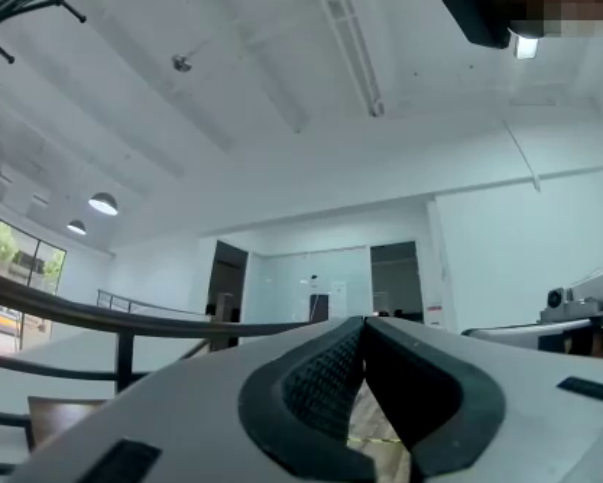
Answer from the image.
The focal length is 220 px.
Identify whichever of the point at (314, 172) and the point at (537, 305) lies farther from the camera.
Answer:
point at (314, 172)
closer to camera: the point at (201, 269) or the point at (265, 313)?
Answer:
point at (201, 269)
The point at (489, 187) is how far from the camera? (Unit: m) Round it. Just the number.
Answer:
1.7
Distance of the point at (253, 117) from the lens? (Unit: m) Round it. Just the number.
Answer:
3.3
